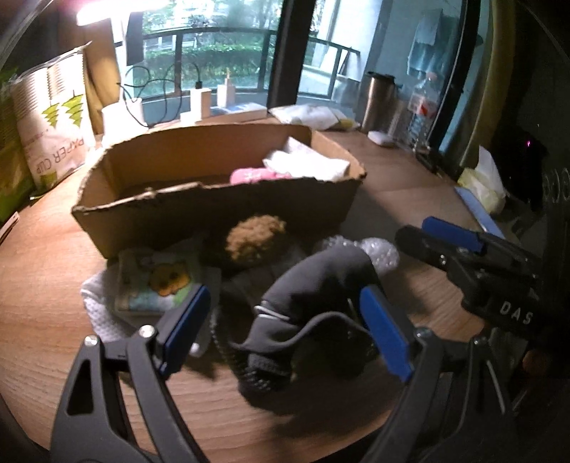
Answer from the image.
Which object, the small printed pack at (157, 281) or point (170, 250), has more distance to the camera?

point (170, 250)

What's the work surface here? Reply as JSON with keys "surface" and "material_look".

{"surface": "table", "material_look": "wood"}

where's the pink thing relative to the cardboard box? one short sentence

The pink thing is in the cardboard box.

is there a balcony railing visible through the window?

Yes, there is.

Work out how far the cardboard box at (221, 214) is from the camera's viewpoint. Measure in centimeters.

16.2

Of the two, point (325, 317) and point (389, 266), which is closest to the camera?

point (325, 317)

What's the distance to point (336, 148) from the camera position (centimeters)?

23.2

